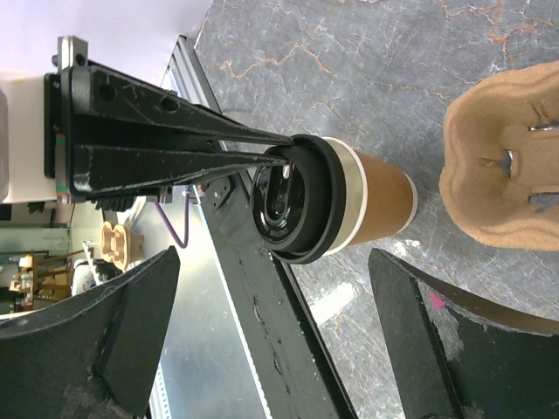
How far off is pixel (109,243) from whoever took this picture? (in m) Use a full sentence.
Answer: Pixel (109,243) has a depth from the camera of 0.894 m.
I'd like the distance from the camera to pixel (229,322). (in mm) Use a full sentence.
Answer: The camera is separated from pixel (229,322) by 520 mm.
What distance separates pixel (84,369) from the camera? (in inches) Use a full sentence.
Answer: Pixel (84,369) is at a depth of 3.0 in.
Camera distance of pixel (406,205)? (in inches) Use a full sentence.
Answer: Measured from the camera, pixel (406,205) is 10.8 in away.
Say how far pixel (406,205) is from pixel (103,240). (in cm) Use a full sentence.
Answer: The distance separating pixel (406,205) and pixel (103,240) is roughly 88.7 cm.
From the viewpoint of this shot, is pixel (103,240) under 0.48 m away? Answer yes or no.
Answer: No
